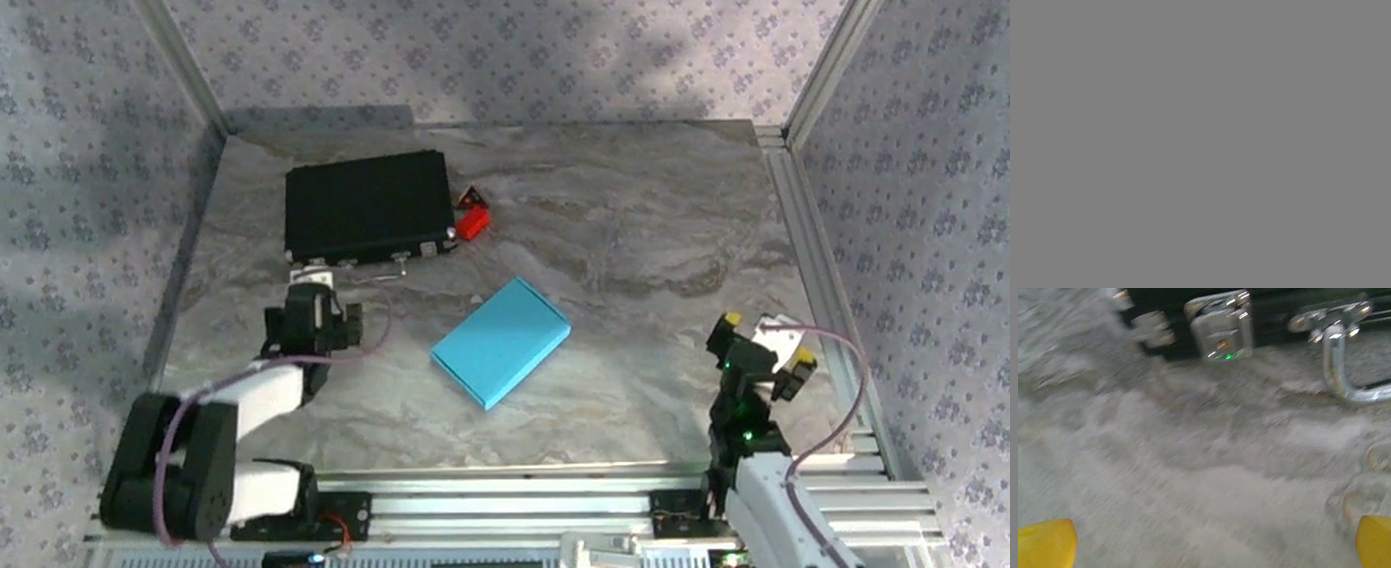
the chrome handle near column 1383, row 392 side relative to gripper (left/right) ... right
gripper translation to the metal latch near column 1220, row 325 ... right: 0.3 centimeters, up: 5.9 centimeters, forward: 6.9 centimeters
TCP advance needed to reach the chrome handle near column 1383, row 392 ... 5.5 centimeters
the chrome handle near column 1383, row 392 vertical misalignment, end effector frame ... up: 3.1 centimeters
